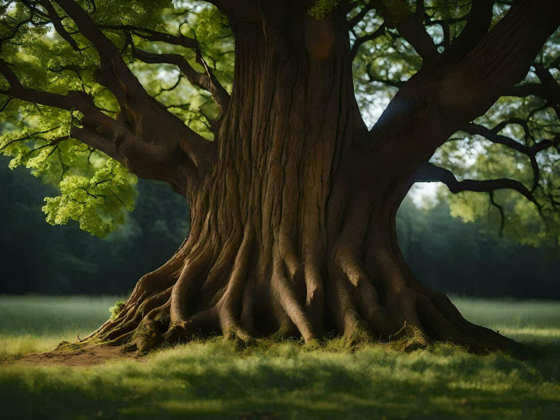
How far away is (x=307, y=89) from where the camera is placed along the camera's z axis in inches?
346

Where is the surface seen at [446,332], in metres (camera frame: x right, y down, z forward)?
(2.03, 1.50, 7.71)

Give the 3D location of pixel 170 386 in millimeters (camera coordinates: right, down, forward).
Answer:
(-834, 1349, 4802)

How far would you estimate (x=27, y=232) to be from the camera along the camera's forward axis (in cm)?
2625

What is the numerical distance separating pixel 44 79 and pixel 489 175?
628 inches

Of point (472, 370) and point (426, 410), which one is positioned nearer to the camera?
point (426, 410)

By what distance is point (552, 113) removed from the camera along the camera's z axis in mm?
17429

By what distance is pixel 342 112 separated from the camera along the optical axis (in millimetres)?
8979

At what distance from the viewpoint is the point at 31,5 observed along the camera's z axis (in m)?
10.6

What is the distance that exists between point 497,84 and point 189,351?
4.81 meters

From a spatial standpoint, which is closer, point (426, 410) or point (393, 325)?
point (426, 410)

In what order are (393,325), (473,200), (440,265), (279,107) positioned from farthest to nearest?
(440,265) → (473,200) → (279,107) → (393,325)

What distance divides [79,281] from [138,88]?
800 inches

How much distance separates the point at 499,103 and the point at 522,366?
12103mm

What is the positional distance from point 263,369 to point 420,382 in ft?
4.27

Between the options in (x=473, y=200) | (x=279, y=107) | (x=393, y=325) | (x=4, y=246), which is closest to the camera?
(x=393, y=325)

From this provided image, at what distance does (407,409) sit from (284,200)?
4684mm

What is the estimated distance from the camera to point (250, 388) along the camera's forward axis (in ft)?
15.7

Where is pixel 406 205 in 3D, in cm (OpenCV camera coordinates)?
(799, -31, 3981)

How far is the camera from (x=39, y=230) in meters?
26.6

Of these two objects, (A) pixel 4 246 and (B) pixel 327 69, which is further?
(A) pixel 4 246

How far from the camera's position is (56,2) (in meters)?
9.33

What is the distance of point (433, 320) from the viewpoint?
7947 mm
